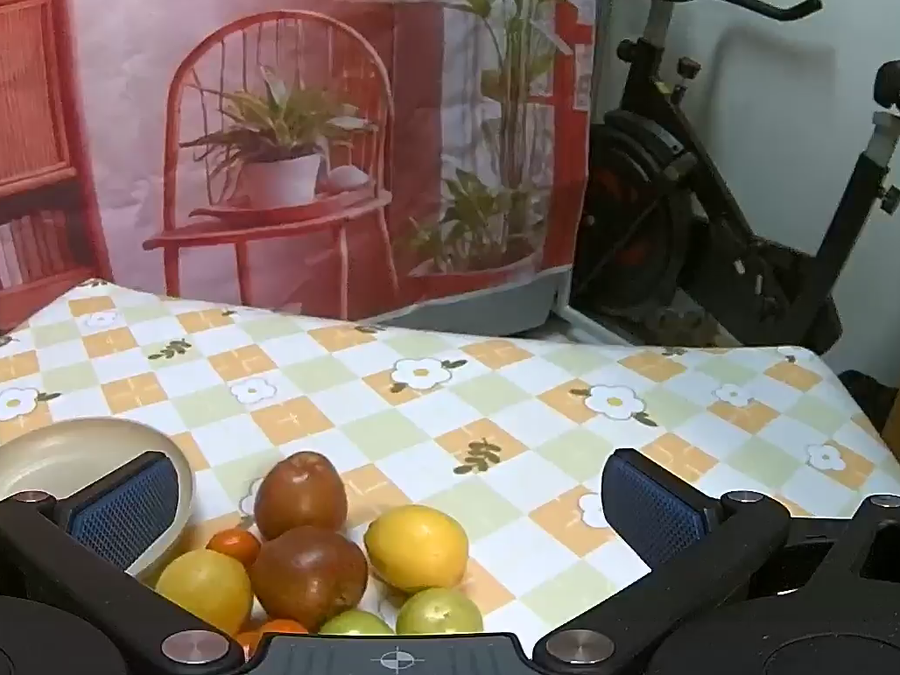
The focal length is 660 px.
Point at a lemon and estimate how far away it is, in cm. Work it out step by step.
Location: (417, 549)
Edge pixels: (368, 553), (467, 541)
Size in pixels = √((467 − 368)² + (553 − 541)²) = 100 px
Real size ≈ 5.9 cm
Distance = focal length × real size / size in pixels = 660 × 5.9 / 100 = 38.9 cm
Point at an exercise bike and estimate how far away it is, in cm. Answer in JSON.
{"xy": [664, 225], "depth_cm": 137.3}
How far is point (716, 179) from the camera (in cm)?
123.9
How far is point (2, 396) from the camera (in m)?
0.557
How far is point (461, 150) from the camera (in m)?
1.255
